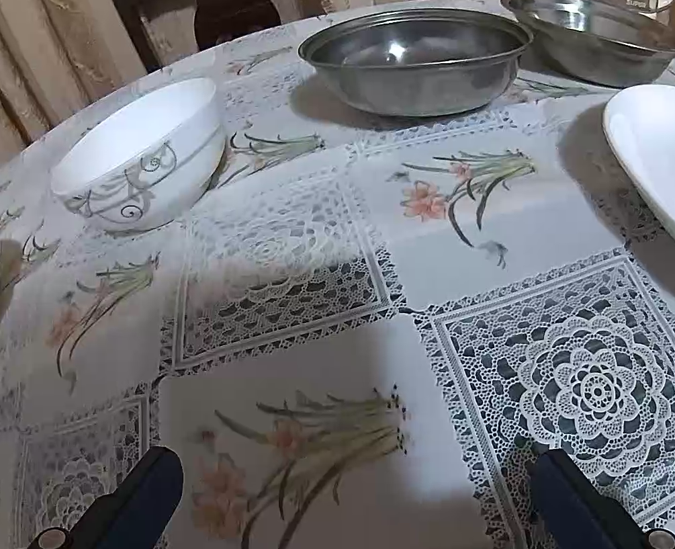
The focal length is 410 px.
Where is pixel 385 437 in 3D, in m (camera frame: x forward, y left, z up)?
(0.122, -0.015, -0.051)

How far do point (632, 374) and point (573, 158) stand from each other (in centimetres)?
13.0

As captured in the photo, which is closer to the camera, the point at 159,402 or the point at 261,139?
the point at 159,402

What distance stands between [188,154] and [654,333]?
8.85 inches

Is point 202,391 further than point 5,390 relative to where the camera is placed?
No

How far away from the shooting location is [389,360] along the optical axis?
14.0cm

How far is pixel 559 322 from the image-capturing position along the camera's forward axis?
134mm

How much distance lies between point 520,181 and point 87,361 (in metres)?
0.230

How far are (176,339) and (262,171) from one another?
4.63 inches

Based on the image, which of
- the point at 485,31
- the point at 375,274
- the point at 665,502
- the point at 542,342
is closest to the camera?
the point at 665,502

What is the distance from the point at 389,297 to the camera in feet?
0.516

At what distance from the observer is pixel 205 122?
0.657 feet

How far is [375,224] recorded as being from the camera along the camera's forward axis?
187mm

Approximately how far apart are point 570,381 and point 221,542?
0.127m

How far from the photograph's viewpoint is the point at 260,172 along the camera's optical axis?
24.0cm

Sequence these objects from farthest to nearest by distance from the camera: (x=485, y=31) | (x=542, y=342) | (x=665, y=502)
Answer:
(x=485, y=31) → (x=542, y=342) → (x=665, y=502)

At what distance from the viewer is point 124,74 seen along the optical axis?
2.256ft

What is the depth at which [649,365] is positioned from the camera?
0.113m

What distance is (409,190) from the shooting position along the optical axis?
0.652ft

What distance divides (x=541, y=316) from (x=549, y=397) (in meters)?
0.032

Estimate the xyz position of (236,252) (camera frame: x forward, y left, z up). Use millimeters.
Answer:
(194, 48, 11)

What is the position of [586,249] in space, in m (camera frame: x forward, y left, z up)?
(0.153, -0.104, 0.014)
